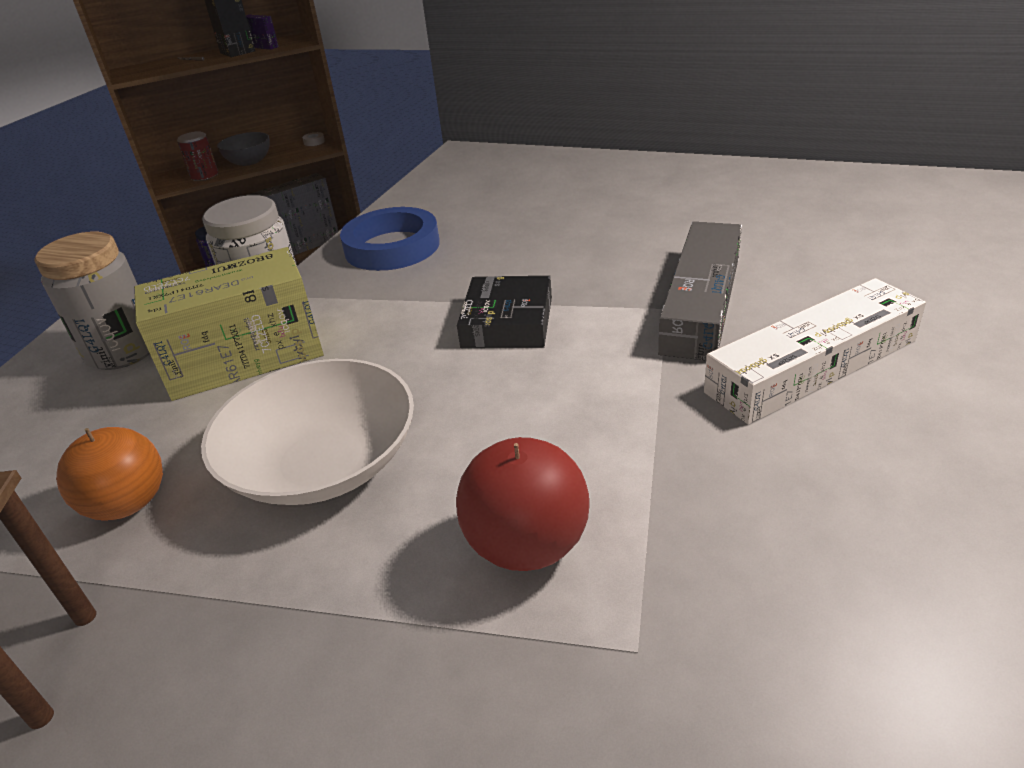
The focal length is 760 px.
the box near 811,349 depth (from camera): 55.9 centimeters
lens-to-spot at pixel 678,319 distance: 60.6 centimeters
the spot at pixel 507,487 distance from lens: 42.6 centimeters
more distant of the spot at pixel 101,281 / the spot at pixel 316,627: the spot at pixel 101,281
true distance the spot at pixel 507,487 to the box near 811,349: 27.2 centimeters
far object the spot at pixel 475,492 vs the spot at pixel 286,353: the spot at pixel 286,353
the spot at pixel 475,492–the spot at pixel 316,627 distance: 12.5 centimeters
